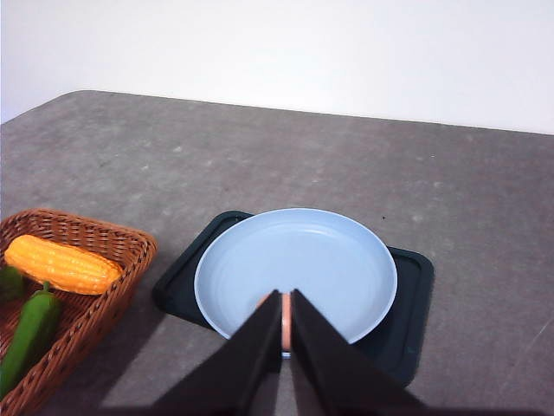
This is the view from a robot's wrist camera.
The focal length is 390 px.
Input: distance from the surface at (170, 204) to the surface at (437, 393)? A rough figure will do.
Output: Around 40 centimeters.
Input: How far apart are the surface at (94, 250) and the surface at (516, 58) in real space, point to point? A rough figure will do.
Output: Around 65 centimeters.
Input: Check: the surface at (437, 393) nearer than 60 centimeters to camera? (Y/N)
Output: Y.
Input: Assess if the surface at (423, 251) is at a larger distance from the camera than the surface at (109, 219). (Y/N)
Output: N.
